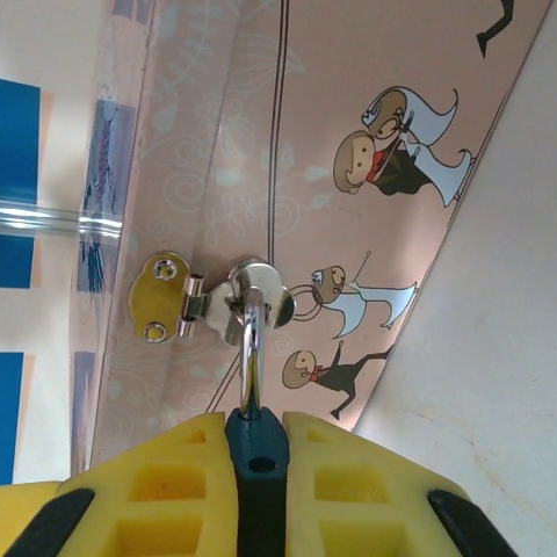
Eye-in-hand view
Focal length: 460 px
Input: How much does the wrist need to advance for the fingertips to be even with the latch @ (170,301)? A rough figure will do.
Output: 18 millimeters along the approach axis.
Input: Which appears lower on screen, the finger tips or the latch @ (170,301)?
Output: In the image, the finger tips appear lower than the latch @ (170,301).
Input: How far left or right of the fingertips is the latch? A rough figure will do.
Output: From here, 20 millimeters to the left.
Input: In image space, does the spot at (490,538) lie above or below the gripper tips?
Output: The spot at (490,538) appears below the gripper tips in the image.
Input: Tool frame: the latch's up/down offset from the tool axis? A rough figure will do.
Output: About 23 millimeters up.
